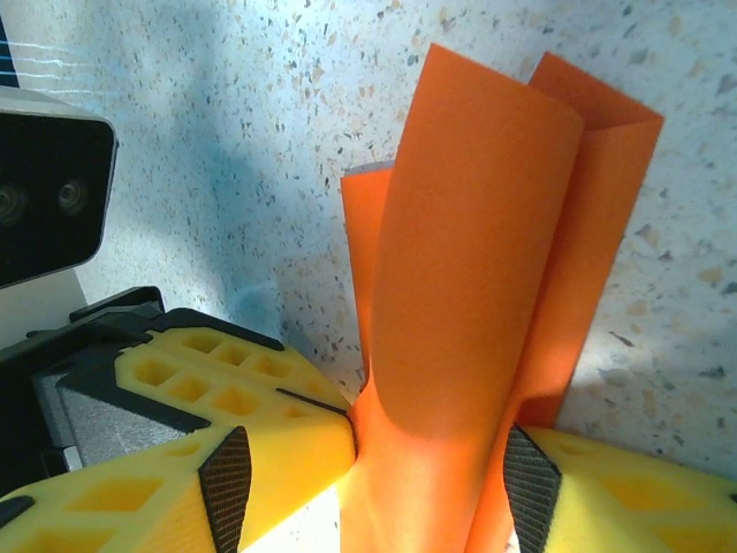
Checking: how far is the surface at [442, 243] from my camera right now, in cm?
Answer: about 7.3 centimetres
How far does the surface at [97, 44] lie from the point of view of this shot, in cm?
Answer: about 25.9 centimetres
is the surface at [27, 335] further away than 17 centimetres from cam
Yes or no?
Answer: no
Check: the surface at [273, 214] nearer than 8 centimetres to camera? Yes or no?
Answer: no
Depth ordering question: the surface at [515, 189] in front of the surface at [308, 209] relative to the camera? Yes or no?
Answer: yes
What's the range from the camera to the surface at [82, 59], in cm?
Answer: about 29.2 centimetres
